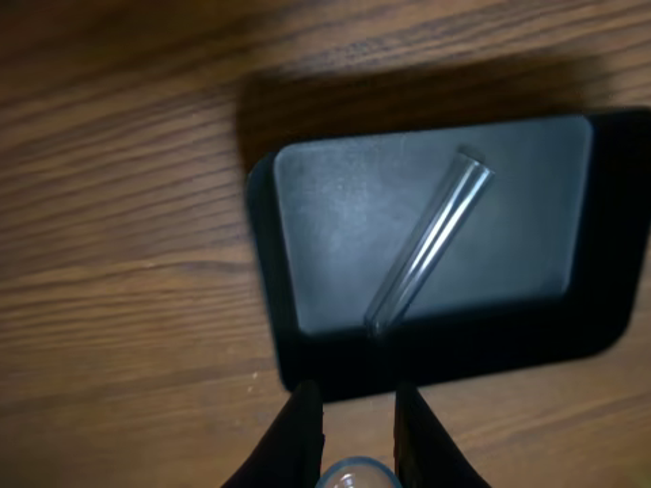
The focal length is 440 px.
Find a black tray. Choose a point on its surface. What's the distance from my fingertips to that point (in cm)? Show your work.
Where the fingertips would meet: pixel (357, 407), depth: about 9.6 cm
Black tray: pixel (524, 302), depth: about 25.7 cm
Forward = object depth - fingertip depth = 25.7 - 9.6 = 16.1 cm
Right of the fingertips: about 9.8 cm
Down from the fingertips: about -0.2 cm
Total distance = sqrt(forward^2 + right^2 + down^2) = sqrt(16.1^2 + 9.8^2 + (-0.2)^2) = 18.8 cm
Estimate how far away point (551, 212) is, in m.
0.23
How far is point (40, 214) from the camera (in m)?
0.20
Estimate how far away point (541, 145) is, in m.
0.22
